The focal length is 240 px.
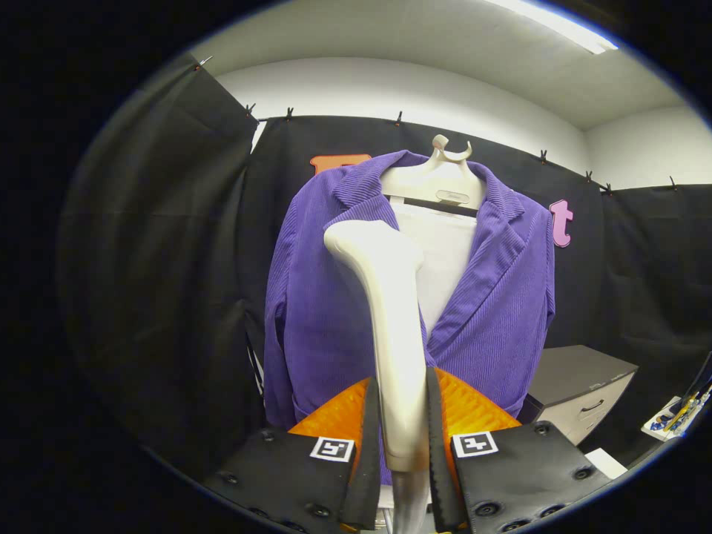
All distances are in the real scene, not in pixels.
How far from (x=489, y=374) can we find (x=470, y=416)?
25.6 centimetres

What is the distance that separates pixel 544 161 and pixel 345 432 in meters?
1.61

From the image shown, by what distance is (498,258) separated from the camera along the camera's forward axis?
0.29m

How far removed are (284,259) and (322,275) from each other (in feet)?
0.19

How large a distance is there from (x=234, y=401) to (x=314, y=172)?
48.84 inches

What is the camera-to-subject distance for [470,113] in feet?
4.24

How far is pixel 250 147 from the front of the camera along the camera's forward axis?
0.95m

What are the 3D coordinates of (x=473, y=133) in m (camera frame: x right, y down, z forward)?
(0.736, -1.074, 1.276)

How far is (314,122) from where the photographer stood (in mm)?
1003

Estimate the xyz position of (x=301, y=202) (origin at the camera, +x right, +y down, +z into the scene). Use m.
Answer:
(-0.078, -0.101, 0.321)

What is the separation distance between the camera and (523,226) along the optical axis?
300 mm

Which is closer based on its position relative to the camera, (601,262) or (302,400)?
(302,400)

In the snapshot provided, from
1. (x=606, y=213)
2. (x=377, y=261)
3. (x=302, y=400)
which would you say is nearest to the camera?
(x=377, y=261)

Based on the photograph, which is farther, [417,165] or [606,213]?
[606,213]

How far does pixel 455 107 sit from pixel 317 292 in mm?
1848

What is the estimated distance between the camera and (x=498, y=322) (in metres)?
0.28

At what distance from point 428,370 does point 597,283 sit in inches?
60.37

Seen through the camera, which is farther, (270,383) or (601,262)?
(601,262)

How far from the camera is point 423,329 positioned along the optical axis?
27.4cm

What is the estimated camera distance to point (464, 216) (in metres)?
0.31

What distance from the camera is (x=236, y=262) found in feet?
3.16

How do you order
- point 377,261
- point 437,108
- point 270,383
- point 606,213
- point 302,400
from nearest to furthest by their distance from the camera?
point 377,261
point 302,400
point 270,383
point 606,213
point 437,108

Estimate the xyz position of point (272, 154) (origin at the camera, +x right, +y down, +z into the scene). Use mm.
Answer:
(-416, -594, 979)
